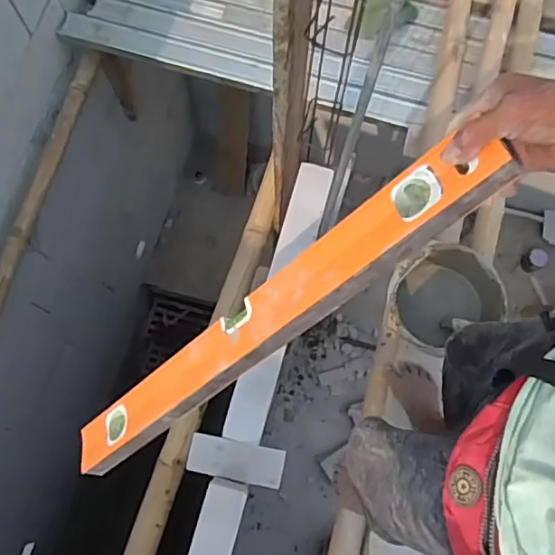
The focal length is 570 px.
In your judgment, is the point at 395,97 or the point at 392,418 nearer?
the point at 392,418

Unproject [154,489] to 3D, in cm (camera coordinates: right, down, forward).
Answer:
(-30.2, 51.8, 138.3)

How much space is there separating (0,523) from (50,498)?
0.224 metres

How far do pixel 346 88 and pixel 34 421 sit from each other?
6.023 feet

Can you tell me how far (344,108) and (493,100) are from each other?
120.3 cm

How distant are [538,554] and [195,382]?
0.338m

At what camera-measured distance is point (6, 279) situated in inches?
61.87

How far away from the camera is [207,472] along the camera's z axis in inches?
47.02

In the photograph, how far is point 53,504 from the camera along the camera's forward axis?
2.386 metres

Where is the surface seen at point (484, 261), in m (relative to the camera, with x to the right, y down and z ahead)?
(0.449, -0.034, 1.238)

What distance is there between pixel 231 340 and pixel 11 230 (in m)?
1.293

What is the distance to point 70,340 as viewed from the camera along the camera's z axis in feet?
8.705

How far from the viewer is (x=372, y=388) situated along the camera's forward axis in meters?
1.305

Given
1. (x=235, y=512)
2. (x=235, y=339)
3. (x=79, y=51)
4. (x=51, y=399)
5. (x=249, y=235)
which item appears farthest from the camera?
(x=51, y=399)

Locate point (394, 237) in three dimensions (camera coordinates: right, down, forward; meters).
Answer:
(0.097, -0.033, 0.470)

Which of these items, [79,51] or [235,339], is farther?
[79,51]

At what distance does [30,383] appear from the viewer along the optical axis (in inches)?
94.90

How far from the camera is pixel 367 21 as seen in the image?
5.489 feet

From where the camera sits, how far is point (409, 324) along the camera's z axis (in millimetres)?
1242

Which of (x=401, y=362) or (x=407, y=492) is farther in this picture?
(x=401, y=362)

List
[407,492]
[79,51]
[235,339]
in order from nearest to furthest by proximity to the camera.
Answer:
[235,339] → [407,492] → [79,51]

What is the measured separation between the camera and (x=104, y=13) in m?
1.673

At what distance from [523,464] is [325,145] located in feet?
6.302
